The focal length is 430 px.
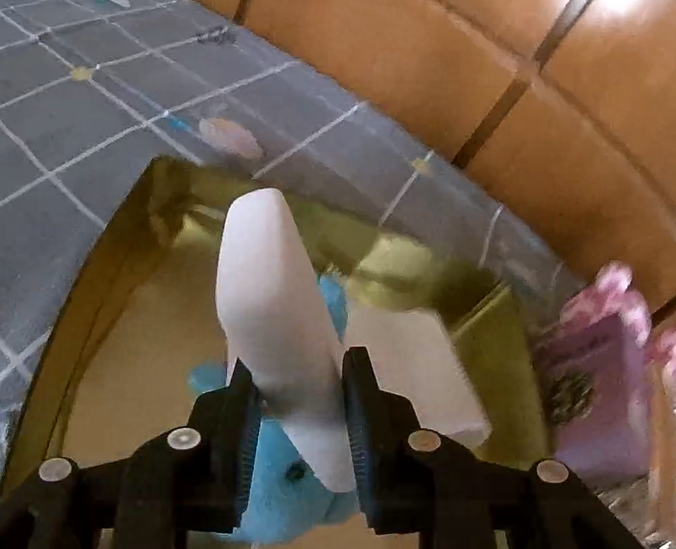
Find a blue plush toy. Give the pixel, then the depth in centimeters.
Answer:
(298,484), 15.9 centimeters

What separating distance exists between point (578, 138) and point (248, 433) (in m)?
0.513

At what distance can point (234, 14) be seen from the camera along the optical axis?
541 mm

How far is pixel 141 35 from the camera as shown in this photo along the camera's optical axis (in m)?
0.402

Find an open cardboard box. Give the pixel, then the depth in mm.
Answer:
(139,262), 244 mm

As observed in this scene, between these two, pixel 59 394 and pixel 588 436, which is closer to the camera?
pixel 59 394

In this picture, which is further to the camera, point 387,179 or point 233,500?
point 387,179

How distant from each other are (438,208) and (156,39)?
1.224 ft

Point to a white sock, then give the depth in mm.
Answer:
(278, 311), 85 mm

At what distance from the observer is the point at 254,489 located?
14.9cm

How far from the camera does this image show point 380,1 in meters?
0.451

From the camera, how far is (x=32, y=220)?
22.2 cm

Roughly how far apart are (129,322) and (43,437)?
8.7 centimetres

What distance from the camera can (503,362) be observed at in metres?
0.293

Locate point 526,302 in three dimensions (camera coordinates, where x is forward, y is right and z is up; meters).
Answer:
(0.403, 0.191, -0.031)

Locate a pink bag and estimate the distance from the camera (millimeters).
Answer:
(603, 387), 237 millimeters

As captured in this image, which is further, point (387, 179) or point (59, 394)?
point (387, 179)

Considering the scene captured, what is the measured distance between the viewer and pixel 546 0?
1.199ft

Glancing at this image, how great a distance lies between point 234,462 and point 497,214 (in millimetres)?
469

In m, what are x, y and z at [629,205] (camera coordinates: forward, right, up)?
(0.448, 0.376, 0.080)

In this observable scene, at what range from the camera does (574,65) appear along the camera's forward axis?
0.394 meters
